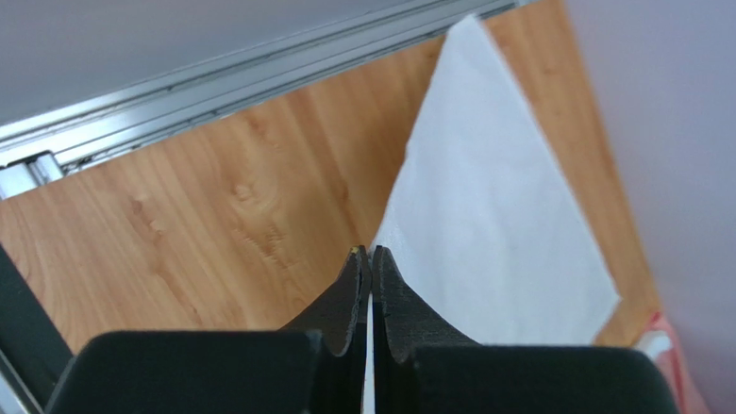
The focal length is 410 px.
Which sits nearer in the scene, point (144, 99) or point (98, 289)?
point (98, 289)

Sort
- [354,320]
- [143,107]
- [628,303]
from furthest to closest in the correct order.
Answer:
[628,303], [143,107], [354,320]

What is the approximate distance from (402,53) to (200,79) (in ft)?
0.708

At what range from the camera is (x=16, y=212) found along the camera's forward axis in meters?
0.294

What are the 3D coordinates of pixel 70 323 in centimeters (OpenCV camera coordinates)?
(-22.4, 8.8, 30.7)

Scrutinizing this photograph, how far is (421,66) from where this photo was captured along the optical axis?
1.530ft

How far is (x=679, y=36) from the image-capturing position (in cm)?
49.7

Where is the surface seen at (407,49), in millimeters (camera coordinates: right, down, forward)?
(44, -179, 459)

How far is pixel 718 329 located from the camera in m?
0.617

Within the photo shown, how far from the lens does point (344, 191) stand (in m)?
0.416

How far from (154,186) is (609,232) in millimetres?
621

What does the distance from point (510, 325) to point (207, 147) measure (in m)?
0.336

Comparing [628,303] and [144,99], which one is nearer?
[144,99]

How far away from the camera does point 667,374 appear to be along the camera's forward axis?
0.658 metres

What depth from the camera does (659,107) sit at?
550 mm

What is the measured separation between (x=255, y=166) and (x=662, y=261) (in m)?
0.650

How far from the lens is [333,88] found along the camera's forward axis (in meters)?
0.414

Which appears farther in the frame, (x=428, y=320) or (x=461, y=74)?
(x=461, y=74)

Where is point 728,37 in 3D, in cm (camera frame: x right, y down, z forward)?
(41.9, -19.7, 46.0)

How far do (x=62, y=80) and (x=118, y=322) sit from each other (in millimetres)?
198

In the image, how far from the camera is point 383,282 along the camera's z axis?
0.351ft

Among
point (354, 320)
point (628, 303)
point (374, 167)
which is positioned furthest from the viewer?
point (628, 303)

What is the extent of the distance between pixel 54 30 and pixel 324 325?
0.366 meters
